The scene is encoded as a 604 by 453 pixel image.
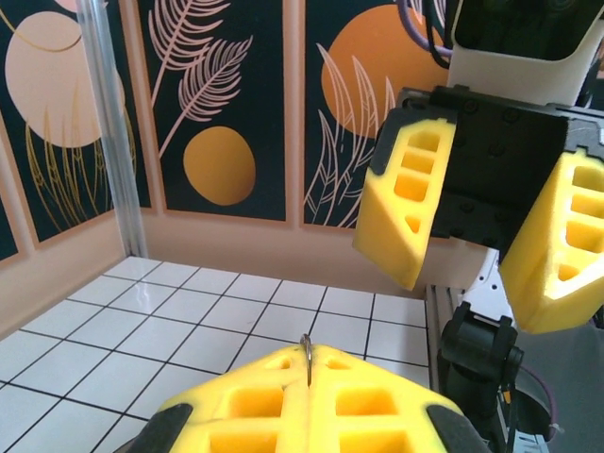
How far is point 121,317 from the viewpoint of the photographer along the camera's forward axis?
69.1cm

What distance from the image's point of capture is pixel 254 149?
2.636 feet

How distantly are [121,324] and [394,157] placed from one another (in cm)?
67.7

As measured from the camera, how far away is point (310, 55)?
2.300 feet

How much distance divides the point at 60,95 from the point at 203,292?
0.485m

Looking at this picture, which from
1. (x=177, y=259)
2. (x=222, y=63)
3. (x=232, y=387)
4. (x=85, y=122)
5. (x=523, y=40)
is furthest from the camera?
(x=177, y=259)

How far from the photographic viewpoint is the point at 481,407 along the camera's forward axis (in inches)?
18.43

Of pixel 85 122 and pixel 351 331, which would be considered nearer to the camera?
pixel 351 331

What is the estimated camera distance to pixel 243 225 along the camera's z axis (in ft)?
2.879

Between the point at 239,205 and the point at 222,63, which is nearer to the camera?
the point at 222,63

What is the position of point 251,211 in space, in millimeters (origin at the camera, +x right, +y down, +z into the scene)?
(-112, -39, 860)

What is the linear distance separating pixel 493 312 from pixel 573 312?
0.367m

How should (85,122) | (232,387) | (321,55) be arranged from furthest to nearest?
(85,122) → (321,55) → (232,387)

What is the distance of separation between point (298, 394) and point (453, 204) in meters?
0.138

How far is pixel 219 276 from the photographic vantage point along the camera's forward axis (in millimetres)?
833

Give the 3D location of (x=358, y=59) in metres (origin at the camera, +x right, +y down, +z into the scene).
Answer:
(0.106, -0.310, 0.682)

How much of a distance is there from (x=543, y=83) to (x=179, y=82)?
775 millimetres

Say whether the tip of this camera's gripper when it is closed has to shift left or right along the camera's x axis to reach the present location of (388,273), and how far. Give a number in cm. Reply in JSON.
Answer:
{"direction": "right", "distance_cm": 2.8}

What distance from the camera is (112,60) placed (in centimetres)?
80.4

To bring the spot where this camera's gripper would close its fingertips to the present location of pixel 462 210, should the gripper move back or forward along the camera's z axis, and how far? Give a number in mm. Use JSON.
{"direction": "forward", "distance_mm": 83}

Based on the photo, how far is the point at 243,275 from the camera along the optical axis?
0.838m

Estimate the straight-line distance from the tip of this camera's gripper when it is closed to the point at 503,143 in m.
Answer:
0.125

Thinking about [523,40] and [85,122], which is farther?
[85,122]

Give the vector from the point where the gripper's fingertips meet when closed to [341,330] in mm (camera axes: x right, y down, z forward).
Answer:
(71, 147, 568)

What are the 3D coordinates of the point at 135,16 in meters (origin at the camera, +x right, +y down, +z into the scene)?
(-0.339, -0.436, 0.760)

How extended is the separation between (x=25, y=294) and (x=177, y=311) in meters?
0.296

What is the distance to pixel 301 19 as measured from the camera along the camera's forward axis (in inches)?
26.82
